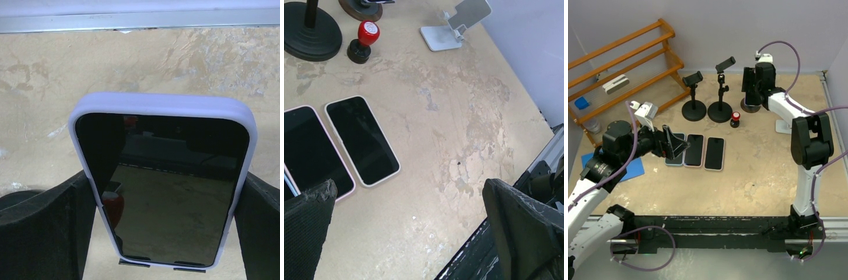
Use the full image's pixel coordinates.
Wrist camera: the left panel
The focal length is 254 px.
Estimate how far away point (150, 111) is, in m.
0.091
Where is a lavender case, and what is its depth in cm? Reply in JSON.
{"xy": [165, 146], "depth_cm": 10.2}
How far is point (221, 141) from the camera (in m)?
0.097
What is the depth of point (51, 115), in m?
0.274
